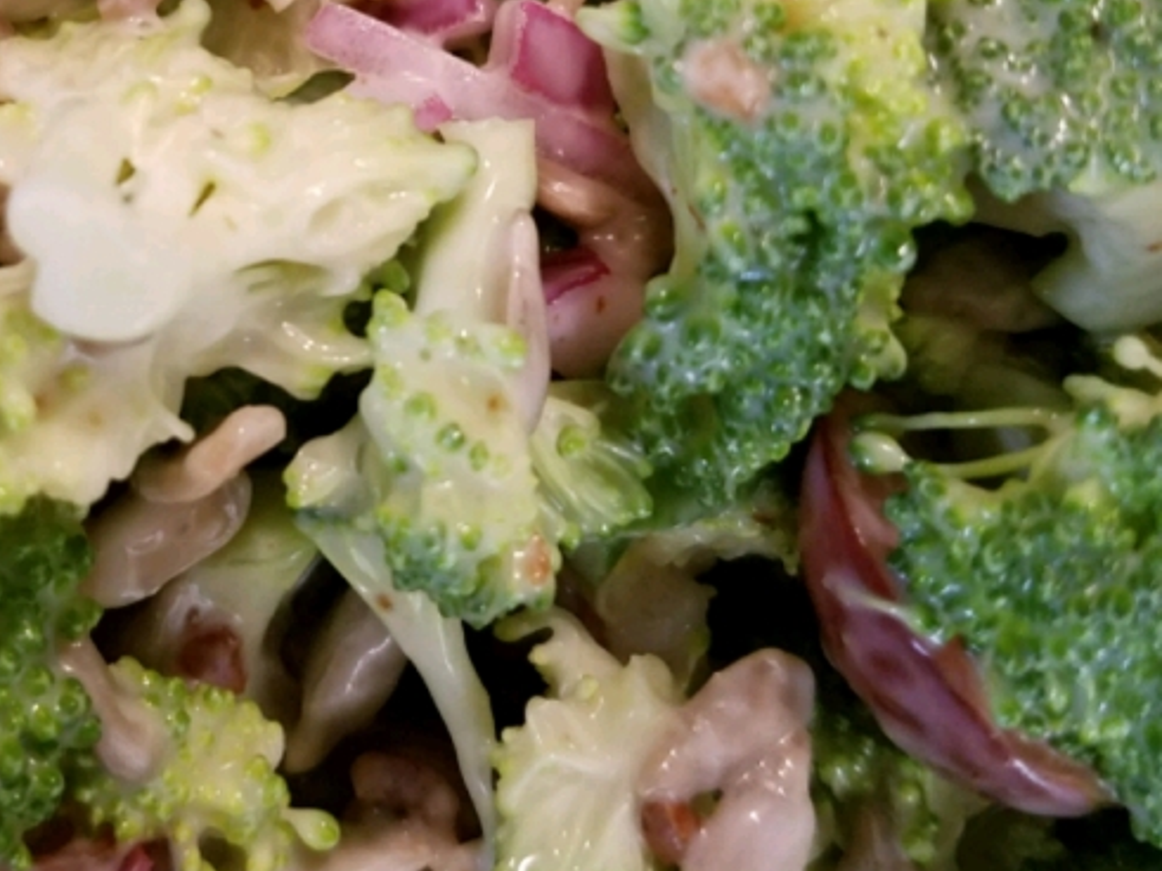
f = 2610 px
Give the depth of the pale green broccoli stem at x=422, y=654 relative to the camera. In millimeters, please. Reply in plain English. Approximately 133mm.
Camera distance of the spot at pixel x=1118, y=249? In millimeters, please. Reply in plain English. Around 123mm.
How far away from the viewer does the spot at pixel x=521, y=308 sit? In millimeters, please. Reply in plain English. It's roughly 123mm from the lens.
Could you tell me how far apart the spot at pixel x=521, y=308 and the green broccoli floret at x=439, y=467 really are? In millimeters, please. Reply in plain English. My estimate is 9mm.
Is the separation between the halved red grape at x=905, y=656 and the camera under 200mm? yes
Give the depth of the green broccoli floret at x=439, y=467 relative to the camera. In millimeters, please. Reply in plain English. Approximately 120mm.
